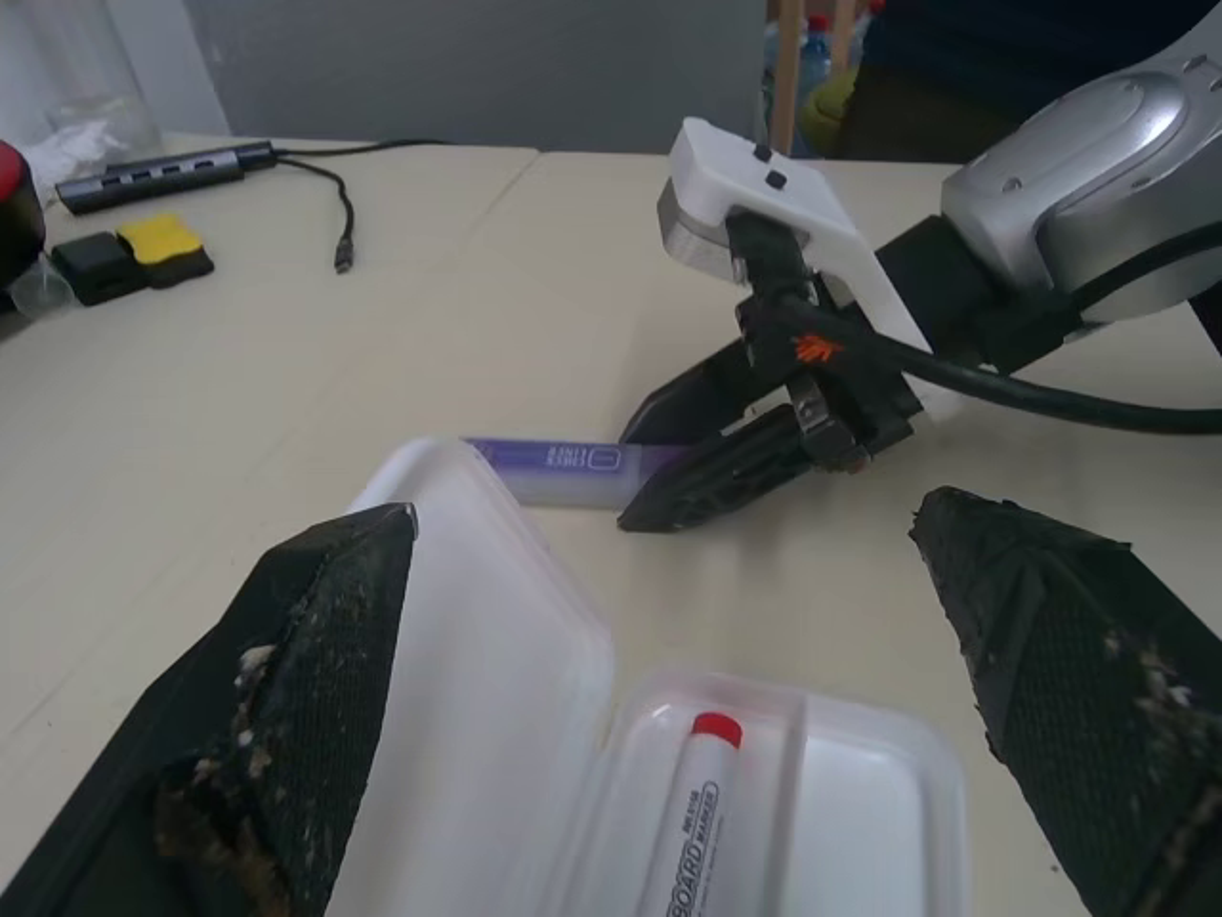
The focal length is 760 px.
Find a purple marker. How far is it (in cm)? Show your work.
Position in the image: (545, 472)
Opposite edges: (571, 505), (574, 444)
Size in pixels = √((574 - 571)² + (505 - 444)²) = 61 px
True size ≈ 2.3 cm
Depth = focal length · true size / size in pixels = 760 · 2.3 / 61 = 28.7 cm
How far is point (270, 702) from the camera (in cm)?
6.0
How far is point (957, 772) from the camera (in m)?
0.193
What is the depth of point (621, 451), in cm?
27.5
